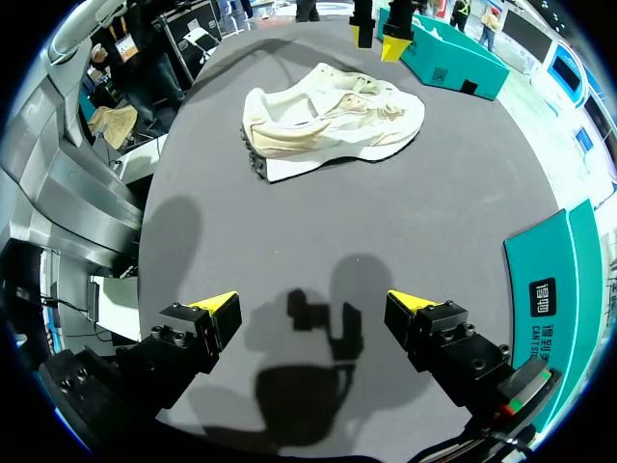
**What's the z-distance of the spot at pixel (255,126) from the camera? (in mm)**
215 mm

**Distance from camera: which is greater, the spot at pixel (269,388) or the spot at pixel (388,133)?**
the spot at pixel (388,133)

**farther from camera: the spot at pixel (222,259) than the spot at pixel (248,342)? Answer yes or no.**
yes

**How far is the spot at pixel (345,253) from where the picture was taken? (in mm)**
244 mm

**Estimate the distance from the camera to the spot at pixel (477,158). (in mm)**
284 mm

